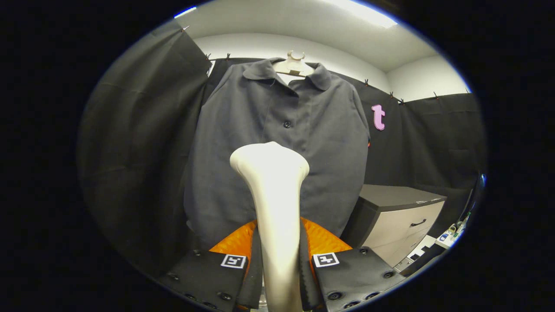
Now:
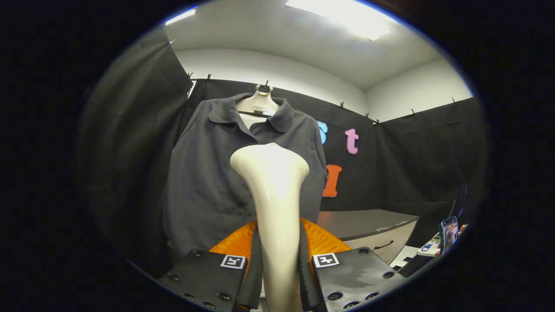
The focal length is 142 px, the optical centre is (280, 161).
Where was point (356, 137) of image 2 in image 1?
[383, 113]
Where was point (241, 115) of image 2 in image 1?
[277, 74]
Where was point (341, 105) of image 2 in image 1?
[365, 81]
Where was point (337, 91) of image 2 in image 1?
[360, 70]
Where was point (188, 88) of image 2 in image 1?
[207, 68]
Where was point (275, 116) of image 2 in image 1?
[315, 74]
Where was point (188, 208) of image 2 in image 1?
[218, 169]
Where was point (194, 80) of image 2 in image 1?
[213, 60]
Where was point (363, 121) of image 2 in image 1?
[388, 99]
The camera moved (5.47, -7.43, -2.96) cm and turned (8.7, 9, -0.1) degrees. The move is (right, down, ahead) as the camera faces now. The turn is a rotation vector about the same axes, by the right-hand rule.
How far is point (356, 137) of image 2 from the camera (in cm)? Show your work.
Match in image 1: (383, 113)
Lens distortion: too large to triangulate
Estimated depth ≈ 130.0 cm
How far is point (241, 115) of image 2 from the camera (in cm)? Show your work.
Match in image 1: (277, 74)
Lens distortion: too large to triangulate
Estimated depth ≈ 39.7 cm
